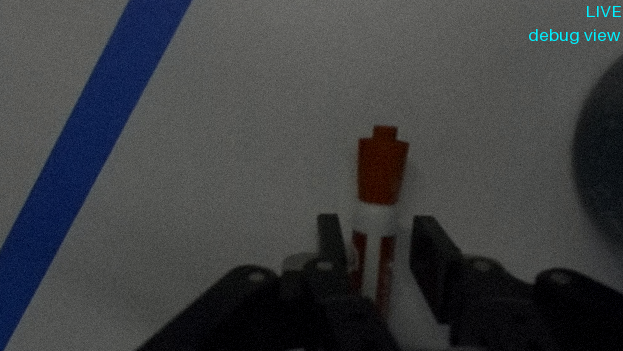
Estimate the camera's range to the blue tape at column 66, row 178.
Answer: Approximately 0.198 m.
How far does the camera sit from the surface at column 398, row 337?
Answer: Its depth is about 0.193 m.
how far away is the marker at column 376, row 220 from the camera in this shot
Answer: The camera is 0.170 m from the marker at column 376, row 220.
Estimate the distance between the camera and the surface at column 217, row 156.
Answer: I'd estimate 0.194 m.
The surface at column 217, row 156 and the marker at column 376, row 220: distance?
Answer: Best guess: 0.071 m.
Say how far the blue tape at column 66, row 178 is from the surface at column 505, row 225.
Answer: Approximately 0.185 m.
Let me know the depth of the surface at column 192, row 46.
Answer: Close to 0.191 m.
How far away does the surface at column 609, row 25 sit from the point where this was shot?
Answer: It's 0.182 m away.
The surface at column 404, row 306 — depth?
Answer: 0.193 m from the camera.
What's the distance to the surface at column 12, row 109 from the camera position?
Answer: Estimated at 0.197 m.
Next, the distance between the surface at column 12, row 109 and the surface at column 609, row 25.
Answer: Somewhere around 0.243 m.
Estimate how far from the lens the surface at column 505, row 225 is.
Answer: Close to 0.188 m.
